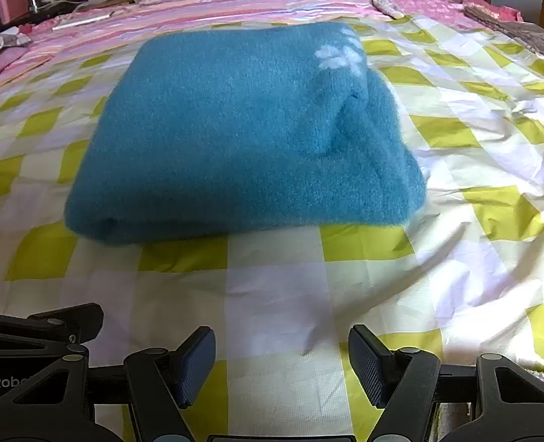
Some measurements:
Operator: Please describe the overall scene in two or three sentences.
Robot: A folded, fuzzy teal-blue fabric item lies on a yellow-and-white checked sheet. Black gripper parts are visible along the lower edge of the view, and pink material can be seen along the top edge.
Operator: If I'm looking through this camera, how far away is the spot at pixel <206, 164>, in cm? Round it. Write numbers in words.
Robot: twenty centimetres
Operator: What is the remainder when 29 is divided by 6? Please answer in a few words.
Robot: The remainder is five.
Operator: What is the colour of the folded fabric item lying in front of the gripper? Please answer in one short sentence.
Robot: The folded fabric item is teal blue.
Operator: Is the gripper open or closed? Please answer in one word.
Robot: Open.
